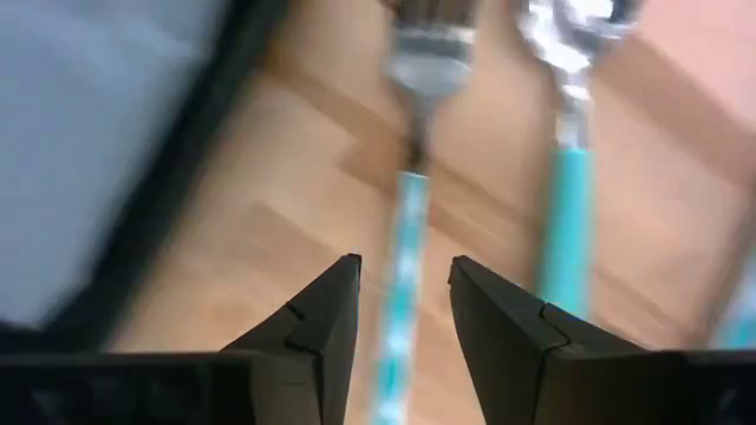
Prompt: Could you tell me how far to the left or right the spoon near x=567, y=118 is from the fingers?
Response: Roughly 6.8 cm to the right.

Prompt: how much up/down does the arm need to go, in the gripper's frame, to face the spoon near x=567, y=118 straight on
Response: A correction of 3.7 cm up.

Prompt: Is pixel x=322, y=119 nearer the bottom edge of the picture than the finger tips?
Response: No.

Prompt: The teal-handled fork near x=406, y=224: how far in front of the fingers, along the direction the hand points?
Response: Looks like 5.8 cm.

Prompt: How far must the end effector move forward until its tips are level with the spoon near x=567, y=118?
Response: That'd be 6.7 cm.

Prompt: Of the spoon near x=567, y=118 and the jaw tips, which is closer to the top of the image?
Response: The spoon near x=567, y=118 is nearer the top of the image than the jaw tips.

